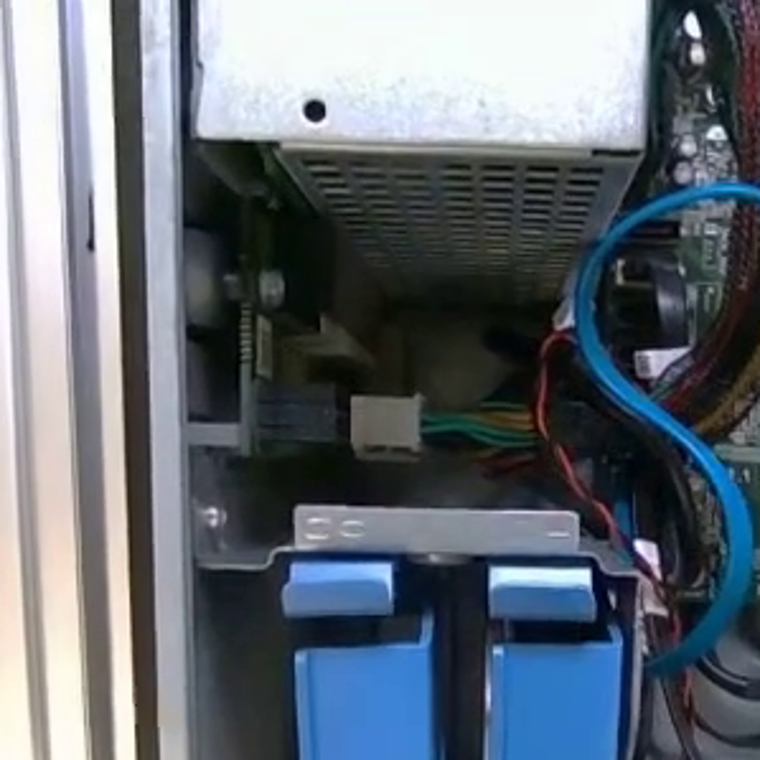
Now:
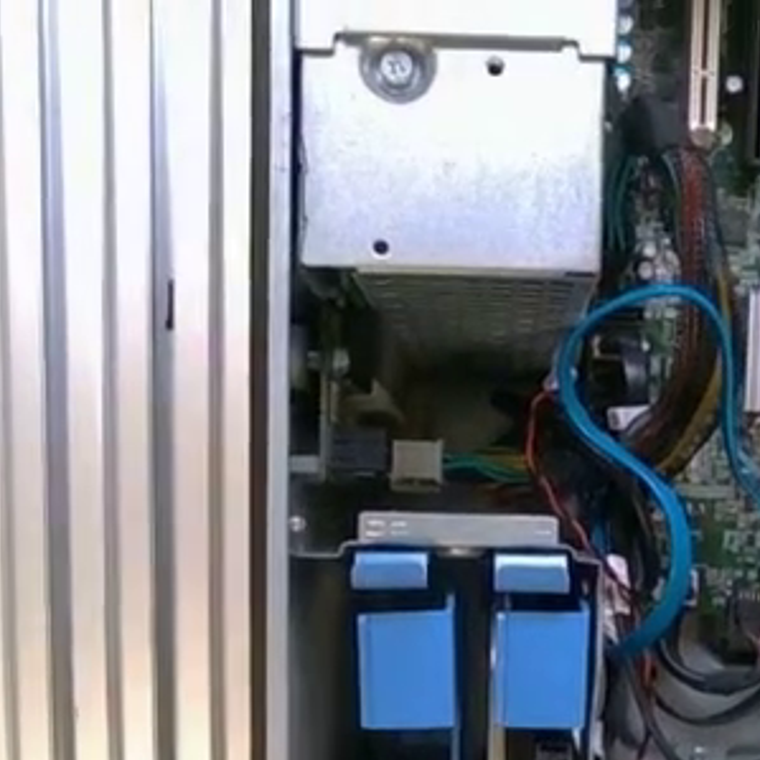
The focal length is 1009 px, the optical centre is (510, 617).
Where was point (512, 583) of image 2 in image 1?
[514, 606]
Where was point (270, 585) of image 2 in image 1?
[160, 607]
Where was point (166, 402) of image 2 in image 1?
[88, 343]
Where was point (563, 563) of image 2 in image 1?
[586, 578]
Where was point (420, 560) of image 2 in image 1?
[383, 573]
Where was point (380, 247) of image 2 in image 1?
[313, 111]
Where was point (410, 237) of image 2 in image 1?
[358, 93]
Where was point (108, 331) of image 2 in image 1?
[13, 254]
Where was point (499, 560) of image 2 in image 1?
[495, 574]
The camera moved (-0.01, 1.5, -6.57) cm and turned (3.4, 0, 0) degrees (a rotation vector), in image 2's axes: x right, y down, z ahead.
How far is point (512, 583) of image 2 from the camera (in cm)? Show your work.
Same point in image 1: (514, 606)
Lens distortion: small
Corrected for the turn = (514, 606) rotated by (-3.4, 0, 0) degrees = (514, 666)
Disparity in y = 666 - 583 = 83 px
Pixels from centre = 666 - 617 = 49 px
Depth = (focal length * move down - pixels from centre * move ahead) / disparity = (1009 * 1.5 - 49 * (-6.57)) / 83 = (1513.5 - (-321.93)) / 83 = 1835.43 / 83 = 22.1 cm
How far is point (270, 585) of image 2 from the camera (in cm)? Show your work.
Same point in image 1: (160, 607)
Lens distortion: small
Corrected for the turn = (160, 607) rotated by (-3.4, 0, 0) degrees = (160, 667)
Disparity in x = 160 - 270 = -110 px
Pixels from centre = 160 - 510 = -350 px
Depth = (focal length * move right - pixels from centre * move ahead) / disparity = (1009 * (-0.01) - (-350) * (-6.57)) / (-110) = (-10.09 - 2299.5) / (-110) = -2309.59 / (-110) = 21.0 cm
